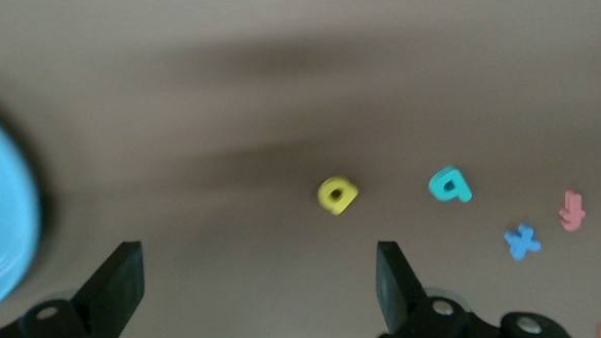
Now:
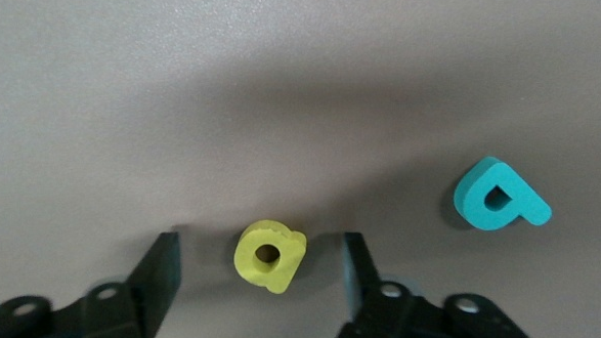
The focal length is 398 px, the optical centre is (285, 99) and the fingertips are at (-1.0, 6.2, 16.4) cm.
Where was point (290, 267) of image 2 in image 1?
[346, 202]
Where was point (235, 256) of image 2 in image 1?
[319, 192]
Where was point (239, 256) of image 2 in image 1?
[323, 191]
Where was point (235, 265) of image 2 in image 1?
[318, 197]
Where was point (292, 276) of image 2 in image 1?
[346, 206]
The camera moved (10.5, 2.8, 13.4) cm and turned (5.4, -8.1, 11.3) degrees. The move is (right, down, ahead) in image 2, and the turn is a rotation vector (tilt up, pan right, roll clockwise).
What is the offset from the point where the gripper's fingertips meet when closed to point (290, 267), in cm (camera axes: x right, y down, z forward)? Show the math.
Same point in image 1: (346, 202)
Lens distortion: small
With the camera's turn undone = (346, 202) rotated by (-5.4, 8.1, -11.3) degrees = (432, 227)
Parallax in x = 432 − 290 = 142 px
Pixels from centre = 432 − 285 = 147 px
Depth = (focal length × move right − pixels from centre × move ahead) ÷ parallax = (398 × 10.5 − 147 × 13.4) ÷ 142 = (4179 − 1969.8) ÷ 142 = 2209.2 ÷ 142 = 15.6 cm
Right of the camera = (x − centre x) × depth ÷ focal length = (290 − 285) × 15.6 ÷ 398 = 0.2 cm
Down from the camera = (y − centre y) × depth ÷ focal length = (267 − 99) × 15.6 ÷ 398 = 6.6 cm
Offset = (right, down, depth) − fingertips = (0.2, 6.6, 15.6) − (-1.0, 6.2, 16.4) = (1.2, 0.4, -0.8) cm
Between the fingers? yes
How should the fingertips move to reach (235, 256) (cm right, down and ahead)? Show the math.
Same point in image 1: (319, 192)
Lens distortion: small
With the camera's turn undone = (319, 192) rotated by (-5.4, 8.1, -11.3) degrees = (401, 221)
Parallax in x = 401 − 235 = 166 px
Pixels from centre = 401 − 285 = 116 px
Depth = (focal length × move right − pixels from centre × move ahead) ÷ parallax = (398 × 10.5 − 116 × 13.4) ÷ 166 = (4179 − 1554.4) ÷ 166 = 2624.6 ÷ 166 = 15.8 cm
Right of the camera = (x − centre x) × depth ÷ focal length = (235 − 285) × 15.8 ÷ 398 = -2.0 cm
Down from the camera = (y − centre y) × depth ÷ focal length = (256 − 99) × 15.8 ÷ 398 = 6.2 cm
Offset = (right, down, depth) − fingertips = (-2.0, 6.2, 15.8) − (-1.0, 6.2, 16.4) = (-1.0, 0.0, -0.6) cm
Between the fingers? yes
